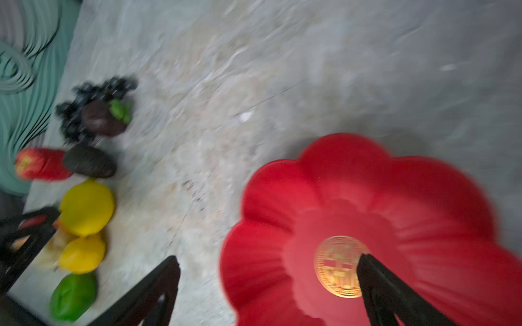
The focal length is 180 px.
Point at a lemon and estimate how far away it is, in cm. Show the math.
Pixel: (80, 259)
Endpoints: (76, 239), (89, 272)
Span in pixels = √((89 − 76)² + (272 − 239)²) = 35 px
Physical span ≈ 5.5 cm
Depth = focal length × physical span ÷ span in pixels = 180 × 5.5 ÷ 35 = 28.3 cm
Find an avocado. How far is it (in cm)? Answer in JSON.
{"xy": [86, 160], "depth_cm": 31.8}
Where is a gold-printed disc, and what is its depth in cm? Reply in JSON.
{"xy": [338, 254], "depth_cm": 20.9}
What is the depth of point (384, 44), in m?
0.230
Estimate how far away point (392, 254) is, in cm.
19.5
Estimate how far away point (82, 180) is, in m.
0.385
